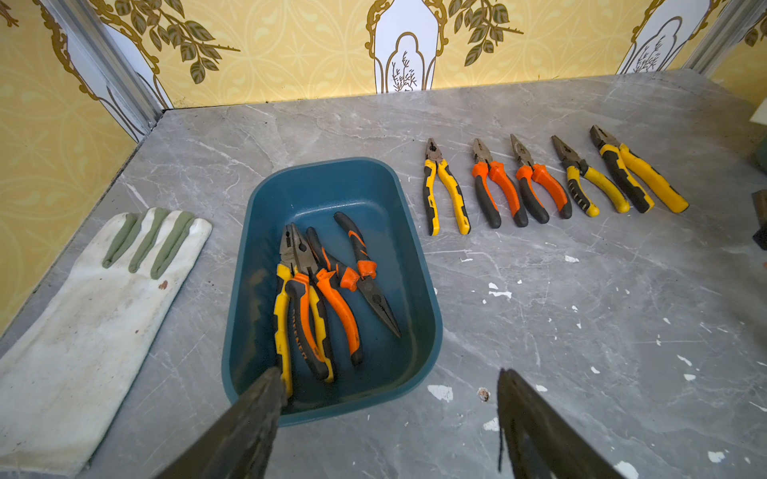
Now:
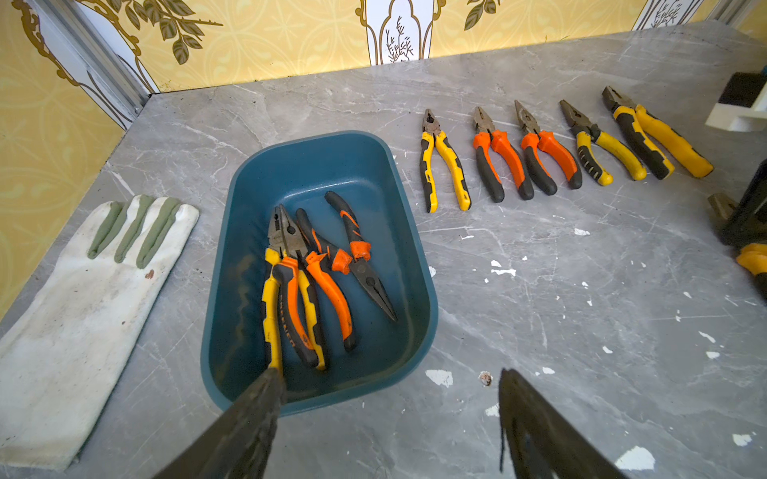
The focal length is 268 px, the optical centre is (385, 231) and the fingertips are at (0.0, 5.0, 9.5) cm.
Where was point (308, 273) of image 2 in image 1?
[318, 289]
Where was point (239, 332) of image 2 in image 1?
[252, 343]
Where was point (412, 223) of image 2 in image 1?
[418, 245]
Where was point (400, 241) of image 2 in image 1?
[405, 261]
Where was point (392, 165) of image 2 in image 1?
[399, 190]
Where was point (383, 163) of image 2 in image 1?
[389, 187]
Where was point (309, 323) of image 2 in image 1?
[319, 337]
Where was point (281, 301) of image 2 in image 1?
[293, 315]
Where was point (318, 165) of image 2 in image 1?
[328, 187]
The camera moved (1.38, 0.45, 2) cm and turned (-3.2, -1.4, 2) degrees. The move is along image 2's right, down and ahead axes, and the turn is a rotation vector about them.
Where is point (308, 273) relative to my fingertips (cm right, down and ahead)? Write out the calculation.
In image 1: (318, 289)
Lens distortion: small
Without the rotation = (318, 289) rotated by (3.2, 1.4, -2) degrees = (327, 275)
Parallax in x = 327 − 308 = 19 px
Pixels from centre = 327 − 385 = -58 px
Depth = (focal length × move right − pixels from centre × move ahead) / parallax = (268 × 1.38 − (-58) × 2) / 19 = (369.84 − (-116)) / 19 = 485.84 / 19 = 25.6 cm
Right of the camera ≈ -7.4 cm
Down from the camera ≈ 3.8 cm
From the fingertips = (right, down, depth) − fingertips = (-7.4, 3.8, 25.6) − (0.0, 5.0, 9.5) = (-7.4, -1.2, 16.1) cm
Between the fingers? no
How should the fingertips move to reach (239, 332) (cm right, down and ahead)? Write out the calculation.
In image 1: (252, 343)
Lens distortion: small
Without the rotation = (252, 343) rotated by (3.2, 1.4, -2) degrees = (266, 329)
Parallax in x = 266 − 239 = 27 px
Pixels from centre = 266 − 385 = -119 px
Depth = (focal length × move right − pixels from centre × move ahead) / parallax = (268 × 1.38 − (-119) × 2) / 27 = (369.84 − (-238)) / 27 = 607.84 / 27 = 22.5 cm
Right of the camera ≈ -12.3 cm
Down from the camera ≈ 8.0 cm
From the fingertips = (right, down, depth) − fingertips = (-12.3, 8.0, 22.5) − (0.0, 5.0, 9.5) = (-12.3, 3.0, 13.0) cm
Between the fingers? no
